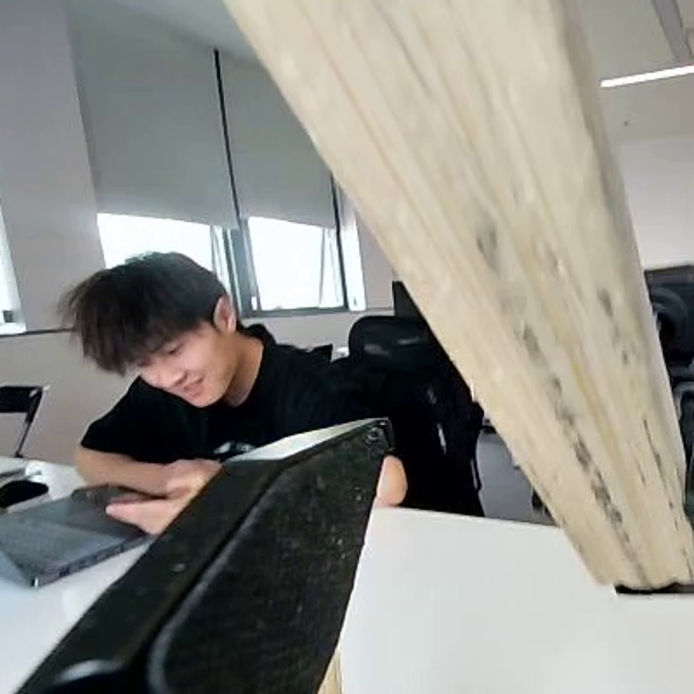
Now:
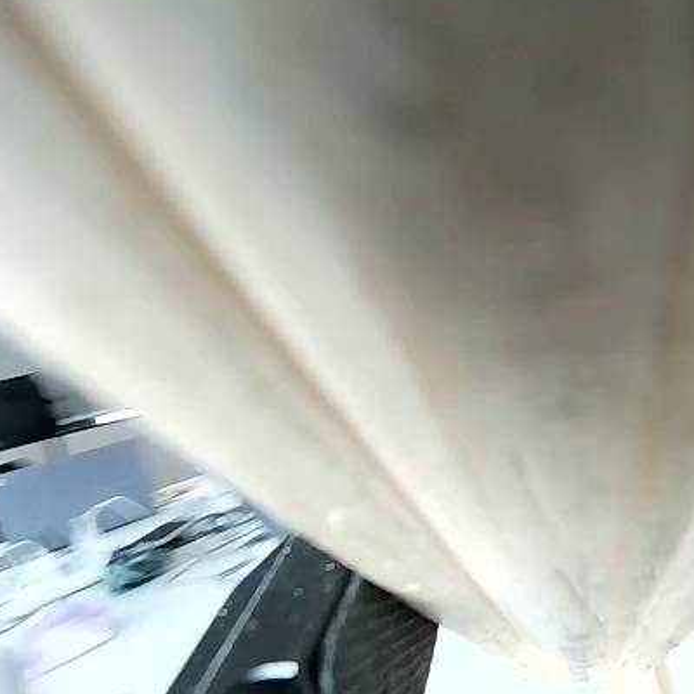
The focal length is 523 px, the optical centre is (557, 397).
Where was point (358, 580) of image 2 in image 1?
moved
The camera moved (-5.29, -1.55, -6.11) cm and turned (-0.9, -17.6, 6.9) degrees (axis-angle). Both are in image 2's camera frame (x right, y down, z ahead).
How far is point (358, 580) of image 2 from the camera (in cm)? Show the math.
Same point in image 1: it moved, so can't triangulate
Estimated depth ~ 6.0 cm
